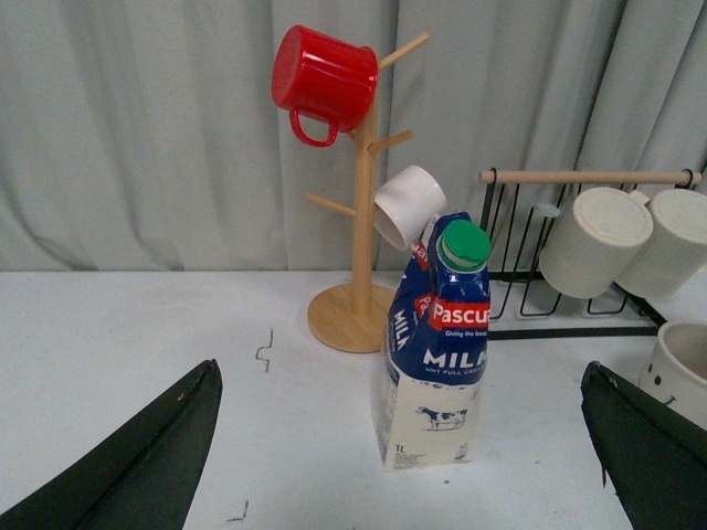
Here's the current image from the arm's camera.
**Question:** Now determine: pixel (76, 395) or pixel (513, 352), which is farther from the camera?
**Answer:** pixel (513, 352)

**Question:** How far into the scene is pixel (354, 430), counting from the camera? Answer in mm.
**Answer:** 395 millimeters

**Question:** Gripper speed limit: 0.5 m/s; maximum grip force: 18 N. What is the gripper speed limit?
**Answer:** 0.5 m/s

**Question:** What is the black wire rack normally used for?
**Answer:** It is normally used to hold or dry dishes such as cups.

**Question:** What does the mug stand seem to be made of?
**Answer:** Light-coloured wood

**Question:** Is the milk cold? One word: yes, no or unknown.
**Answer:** Unknown

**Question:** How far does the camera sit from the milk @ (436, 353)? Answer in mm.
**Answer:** 284 millimeters

